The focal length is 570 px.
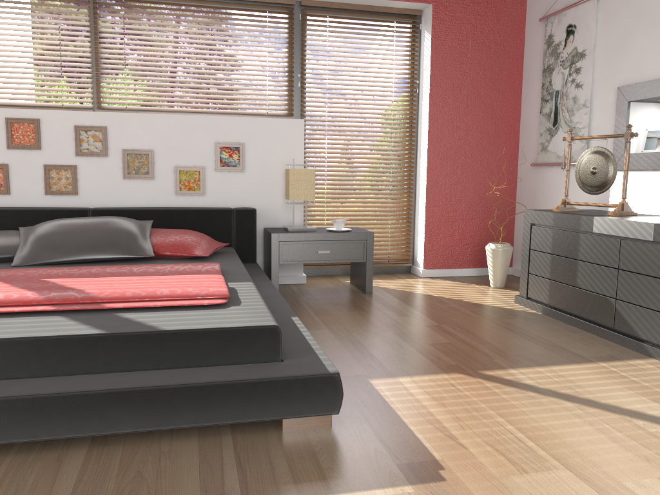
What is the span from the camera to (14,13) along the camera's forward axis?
3843mm

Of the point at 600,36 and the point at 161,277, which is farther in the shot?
the point at 600,36

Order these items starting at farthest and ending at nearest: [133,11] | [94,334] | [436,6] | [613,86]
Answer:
[436,6]
[133,11]
[613,86]
[94,334]

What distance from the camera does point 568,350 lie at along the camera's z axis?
8.85ft

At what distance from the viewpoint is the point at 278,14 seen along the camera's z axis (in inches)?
170

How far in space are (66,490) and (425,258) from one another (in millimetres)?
3482

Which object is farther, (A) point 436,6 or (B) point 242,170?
(A) point 436,6

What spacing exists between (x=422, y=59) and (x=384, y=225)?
135 centimetres

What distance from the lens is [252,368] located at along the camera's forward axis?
1.83 meters

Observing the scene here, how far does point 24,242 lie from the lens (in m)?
3.12

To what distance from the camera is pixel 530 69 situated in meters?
4.48

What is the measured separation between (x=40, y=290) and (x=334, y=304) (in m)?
1.84

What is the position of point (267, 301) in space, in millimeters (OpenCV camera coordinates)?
(-304, 263, 2797)

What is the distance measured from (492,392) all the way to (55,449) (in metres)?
1.49

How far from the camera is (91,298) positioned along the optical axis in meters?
2.08

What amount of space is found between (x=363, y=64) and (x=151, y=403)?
11.5ft

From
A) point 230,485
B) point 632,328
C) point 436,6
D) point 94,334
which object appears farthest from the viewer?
point 436,6

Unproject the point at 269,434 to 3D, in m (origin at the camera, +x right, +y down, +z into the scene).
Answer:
(-0.19, 0.58, 1.78)

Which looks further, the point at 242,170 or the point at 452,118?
the point at 452,118

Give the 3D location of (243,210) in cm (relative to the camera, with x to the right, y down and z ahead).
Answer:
(-59, -25, 391)

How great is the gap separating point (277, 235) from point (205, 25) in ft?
5.64

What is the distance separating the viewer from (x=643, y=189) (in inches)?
133

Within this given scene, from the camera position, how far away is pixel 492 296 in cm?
388
